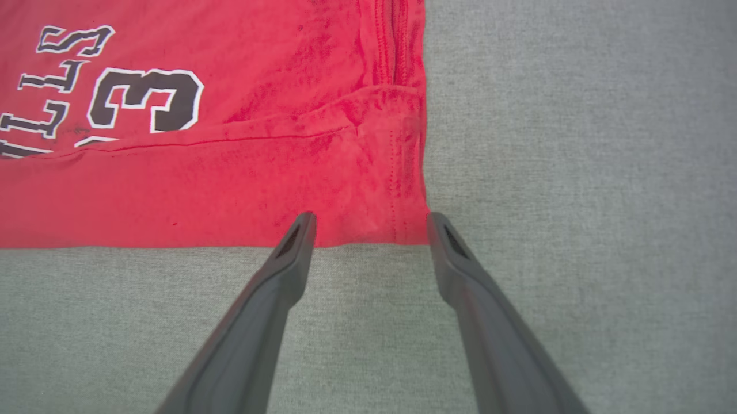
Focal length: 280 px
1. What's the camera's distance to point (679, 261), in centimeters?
14.3 cm.
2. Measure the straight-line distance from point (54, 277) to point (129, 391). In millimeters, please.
88 mm.
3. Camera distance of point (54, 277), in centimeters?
17.2 cm.
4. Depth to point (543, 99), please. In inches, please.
6.3 in.
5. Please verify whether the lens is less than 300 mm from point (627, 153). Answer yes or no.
Yes.
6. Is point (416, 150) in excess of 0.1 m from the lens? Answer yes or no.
Yes.
